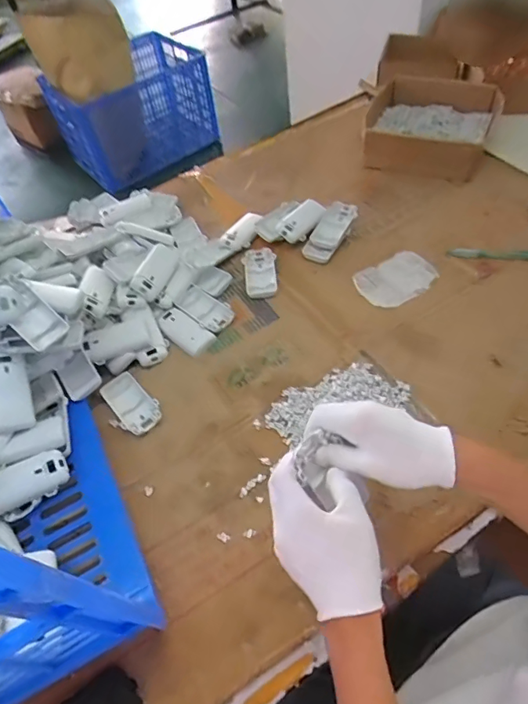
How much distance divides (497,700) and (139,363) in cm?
52.7

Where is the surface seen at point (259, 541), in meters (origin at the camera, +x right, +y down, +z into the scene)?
(-0.005, 0.202, 0.492)

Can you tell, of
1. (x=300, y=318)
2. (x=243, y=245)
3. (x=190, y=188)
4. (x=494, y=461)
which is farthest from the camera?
(x=190, y=188)

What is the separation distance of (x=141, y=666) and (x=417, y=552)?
293mm

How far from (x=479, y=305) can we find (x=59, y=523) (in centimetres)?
58.5

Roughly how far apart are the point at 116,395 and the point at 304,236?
36.2 cm

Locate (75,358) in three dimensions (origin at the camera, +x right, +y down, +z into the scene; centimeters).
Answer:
(-24.0, 0.8, 58.8)

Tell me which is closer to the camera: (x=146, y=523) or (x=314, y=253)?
(x=146, y=523)

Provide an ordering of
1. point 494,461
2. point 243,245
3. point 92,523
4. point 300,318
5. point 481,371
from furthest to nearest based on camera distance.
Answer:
point 243,245 > point 300,318 > point 481,371 > point 92,523 > point 494,461

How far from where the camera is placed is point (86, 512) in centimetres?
50.1

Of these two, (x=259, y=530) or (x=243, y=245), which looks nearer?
(x=259, y=530)

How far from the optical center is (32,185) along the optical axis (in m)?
2.00

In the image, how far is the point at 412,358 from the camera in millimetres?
589

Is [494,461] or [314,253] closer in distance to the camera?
[494,461]

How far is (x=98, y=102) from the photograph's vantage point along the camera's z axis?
5.109 ft

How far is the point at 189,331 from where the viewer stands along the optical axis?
643mm

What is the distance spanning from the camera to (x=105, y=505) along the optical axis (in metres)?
0.51

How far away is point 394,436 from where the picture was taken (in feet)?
1.31

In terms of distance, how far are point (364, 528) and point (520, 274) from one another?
0.45 m

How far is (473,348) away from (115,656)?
1.713 feet

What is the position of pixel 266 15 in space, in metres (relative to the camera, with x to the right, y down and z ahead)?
(0.013, -1.686, 2.316)

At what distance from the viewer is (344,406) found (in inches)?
16.92

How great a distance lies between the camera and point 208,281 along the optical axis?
686mm
